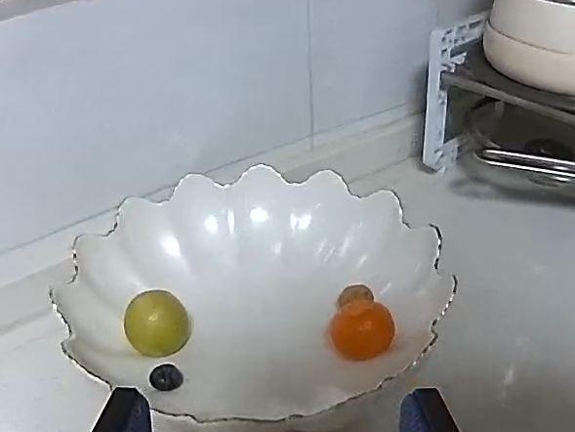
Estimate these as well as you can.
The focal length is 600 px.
[request] A tight bounding box around the green fruit near (153, 319) must grow to also include the orange fruit near (359, 327). Which side edge has to be pushed outward, the right or left one?
[reply] Right.
[request] Pushing the green fruit near (153, 319) in a straight line until it touches the orange fruit near (359, 327): which way does the green fruit near (153, 319) travel in the camera's view, left or right?
[reply] Right.
